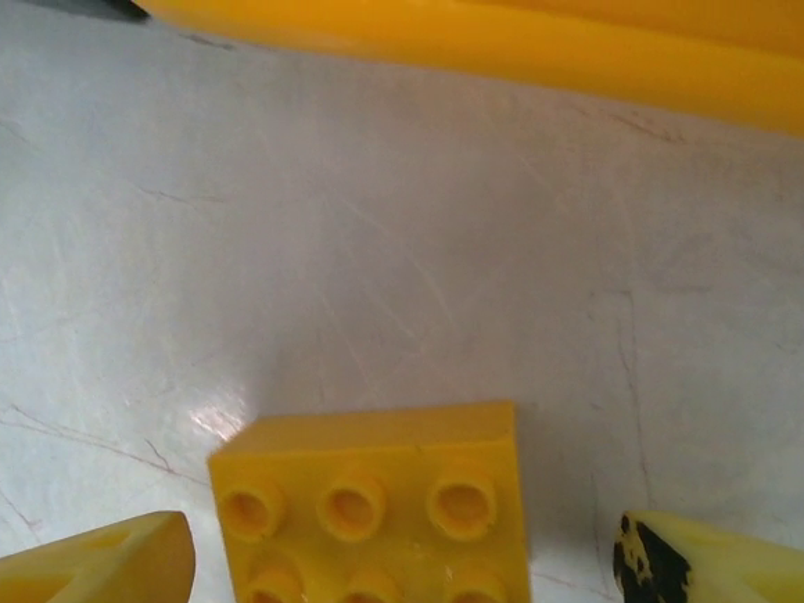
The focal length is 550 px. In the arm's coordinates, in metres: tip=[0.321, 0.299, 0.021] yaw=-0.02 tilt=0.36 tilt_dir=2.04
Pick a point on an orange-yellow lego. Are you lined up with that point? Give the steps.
Orange-yellow lego: pixel (380, 520)
Spot straight below the gripper: (402, 539)
Error right in the image ≈ -0.001 m
Error up in the image ≈ 0.010 m
Image right, in the arm's axes = (cos(yaw), sin(yaw)) = (cos(-0.02), sin(-0.02)) = (1.000, -0.020)
Image up, in the arm's axes = (-sin(yaw), cos(yaw)) = (0.020, 1.000)
Move = error right × image right + error up × image up = -0.001 × (1.000, -0.020) + 0.010 × (0.020, 1.000) = (-0.001, 0.010) m
New position = tip + move = (0.321, 0.299) + (-0.001, 0.010) = (0.320, 0.309) m
Length of the move = √((-0.001)² + 0.010²) = 0.010 m
Lined up (within 0.02 m)? 0.010 < 0.02, so yes
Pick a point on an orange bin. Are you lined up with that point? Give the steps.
Orange bin: pixel (512, 49)
Spot straight below the gripper: (402, 539)
Error right in the image ≈ 0.017 m
Error up in the image ≈ 0.067 m
Image right, in the arm's axes = (cos(yaw), sin(yaw)) = (cos(-0.02), sin(-0.02)) = (1.000, -0.020)
Image up, in the arm's axes = (-sin(yaw), cos(yaw)) = (0.020, 1.000)
Move = error right × image right + error up × image up = 0.017 × (1.000, -0.020) + 0.067 × (0.020, 1.000) = (0.018, 0.067) m
New position = tip + move = (0.321, 0.299) + (0.018, 0.067) = (0.339, 0.366) m
Length of the move = √(0.018² + 0.067²) = 0.069 m
Lined up (within 0.02 m)? 0.069 ≥ 0.02, so no
